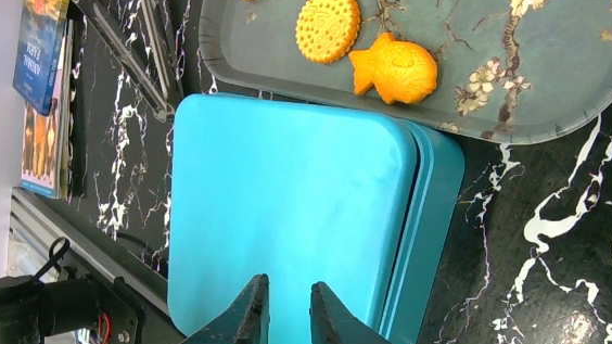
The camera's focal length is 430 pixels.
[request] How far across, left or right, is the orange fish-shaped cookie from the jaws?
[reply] 2.6 inches right
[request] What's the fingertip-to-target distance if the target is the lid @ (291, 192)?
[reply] 4.1 inches
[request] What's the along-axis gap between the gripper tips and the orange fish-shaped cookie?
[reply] 6.0 inches
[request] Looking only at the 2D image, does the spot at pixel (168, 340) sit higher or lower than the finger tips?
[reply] lower
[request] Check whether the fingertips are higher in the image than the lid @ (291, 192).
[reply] no
